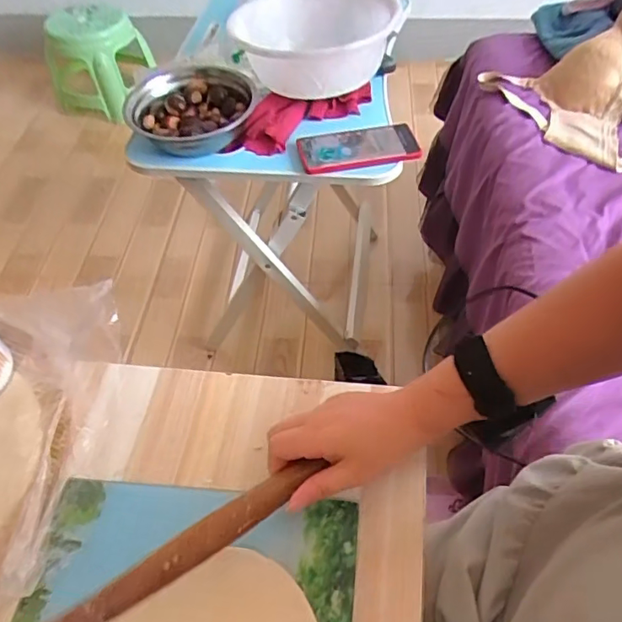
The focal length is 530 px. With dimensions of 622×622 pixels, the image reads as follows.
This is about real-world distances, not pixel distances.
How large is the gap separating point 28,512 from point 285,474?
0.175 meters

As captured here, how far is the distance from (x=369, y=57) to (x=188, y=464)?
57.3 centimetres

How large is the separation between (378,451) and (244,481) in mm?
130

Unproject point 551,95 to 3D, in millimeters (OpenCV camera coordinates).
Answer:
(389, -344, 862)

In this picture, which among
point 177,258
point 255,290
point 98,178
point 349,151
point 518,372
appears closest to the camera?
point 518,372

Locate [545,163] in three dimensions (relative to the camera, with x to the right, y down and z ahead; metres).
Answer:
(0.351, -0.218, 0.790)

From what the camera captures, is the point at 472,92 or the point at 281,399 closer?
the point at 281,399

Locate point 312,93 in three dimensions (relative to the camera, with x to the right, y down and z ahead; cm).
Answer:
(0.4, -31.1, 80.4)

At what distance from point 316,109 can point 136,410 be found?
526mm

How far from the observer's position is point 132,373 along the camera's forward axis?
51.8 centimetres

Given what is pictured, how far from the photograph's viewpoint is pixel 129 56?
2035 millimetres

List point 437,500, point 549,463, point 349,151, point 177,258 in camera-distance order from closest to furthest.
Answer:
point 549,463 < point 349,151 < point 437,500 < point 177,258

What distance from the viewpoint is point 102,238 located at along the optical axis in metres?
1.554

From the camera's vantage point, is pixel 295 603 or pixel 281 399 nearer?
pixel 295 603

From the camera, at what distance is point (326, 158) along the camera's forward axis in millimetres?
743

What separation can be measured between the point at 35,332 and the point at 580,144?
78.4 cm

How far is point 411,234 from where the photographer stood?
1.413 metres

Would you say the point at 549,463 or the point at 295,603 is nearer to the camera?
the point at 295,603

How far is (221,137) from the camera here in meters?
0.763

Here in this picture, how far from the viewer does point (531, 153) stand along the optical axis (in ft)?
2.630

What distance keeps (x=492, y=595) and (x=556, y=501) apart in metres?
0.088

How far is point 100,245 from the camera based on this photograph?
1553mm

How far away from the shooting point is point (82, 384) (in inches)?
20.15
